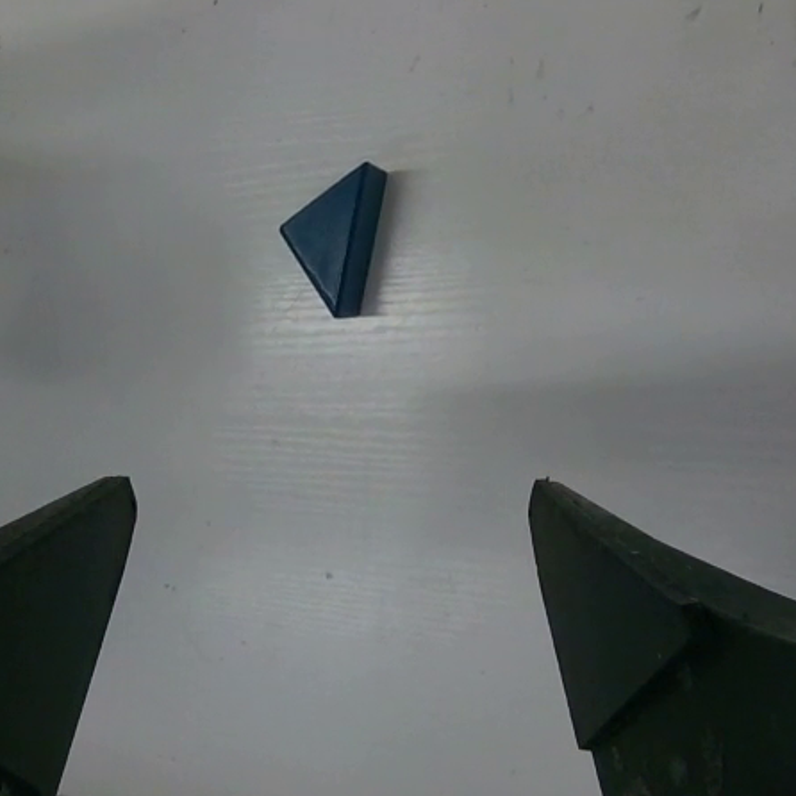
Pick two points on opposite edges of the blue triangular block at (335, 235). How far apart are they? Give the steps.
Physical size ≈ 3.6 cm
Edge pixels: (283, 225), (374, 244)
Size in pixels = sqrt((374 - 283)^2 + (244 - 225)^2) = 93 px
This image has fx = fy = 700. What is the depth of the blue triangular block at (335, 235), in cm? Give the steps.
Depth = focal length * physical size / size in pixels = 700 * 3.6 / 93 = 27.1 cm
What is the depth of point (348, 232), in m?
0.25
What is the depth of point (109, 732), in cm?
36.0
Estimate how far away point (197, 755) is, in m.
0.35
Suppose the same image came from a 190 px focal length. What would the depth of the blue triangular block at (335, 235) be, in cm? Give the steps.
Depth = focal length * physical size / size in pixels = 190 * 3.6 / 93 = 7.4 cm
